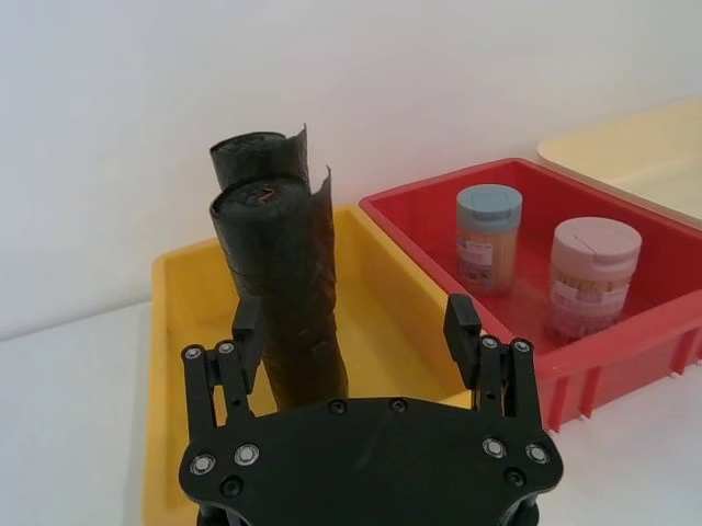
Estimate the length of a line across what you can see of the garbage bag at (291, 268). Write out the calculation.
True span: about 5.1 cm
Edge pixels: (231, 273), (335, 265)
Span in pixels = sqrt((335 - 231)^2 + (273 - 265)^2) = 104 px
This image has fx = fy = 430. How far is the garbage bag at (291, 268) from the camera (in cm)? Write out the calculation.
Distance = focal length * true span / span in pixels = 430 * 5.1 / 104 = 21.1 cm
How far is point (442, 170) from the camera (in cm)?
49.0
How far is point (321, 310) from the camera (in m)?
0.212
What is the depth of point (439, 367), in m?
0.288
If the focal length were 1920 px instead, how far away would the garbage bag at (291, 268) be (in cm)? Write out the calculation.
Distance = focal length * true span / span in pixels = 1920 * 5.1 / 104 = 94.2 cm
